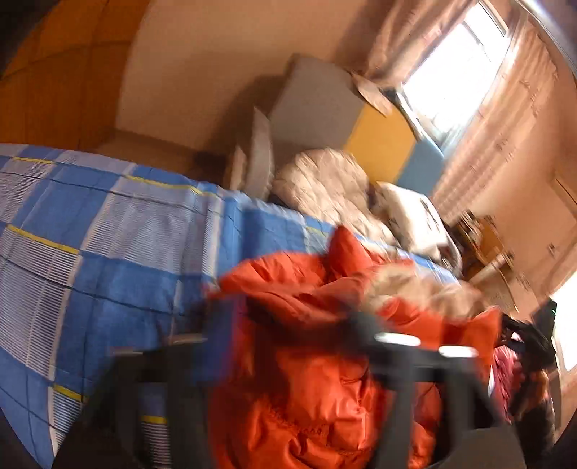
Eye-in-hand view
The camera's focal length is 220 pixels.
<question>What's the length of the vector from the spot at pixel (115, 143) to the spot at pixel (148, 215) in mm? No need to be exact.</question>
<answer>roughly 1311 mm</answer>
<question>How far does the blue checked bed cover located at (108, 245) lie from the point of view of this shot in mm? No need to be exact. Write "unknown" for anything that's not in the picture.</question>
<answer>I'd estimate 194 mm.</answer>
